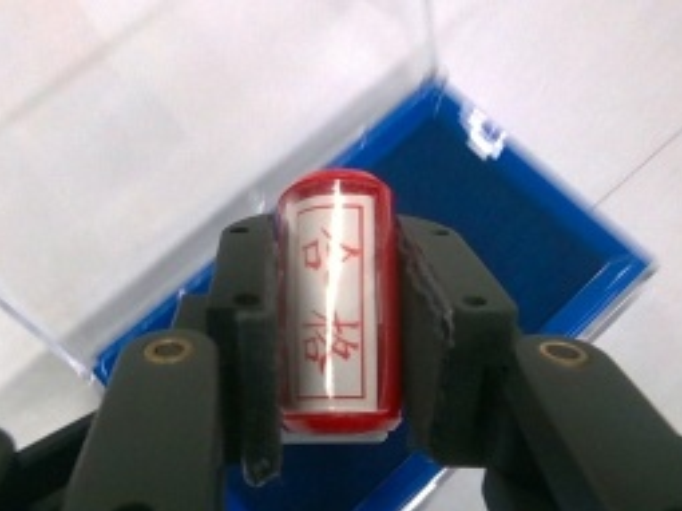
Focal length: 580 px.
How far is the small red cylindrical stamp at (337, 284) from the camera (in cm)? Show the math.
Real size ≈ 4.7 cm
Endpoints: (334, 169), (342, 431)
Apparent size = sqrt((342 - 334)^2 + (431 - 169)^2) = 262 px
Depth = focal length * real size / apparent size = 580 * 4.7 / 262 = 10.4 cm
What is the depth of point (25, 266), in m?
0.181
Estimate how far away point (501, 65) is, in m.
0.195
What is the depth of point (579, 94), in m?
0.191
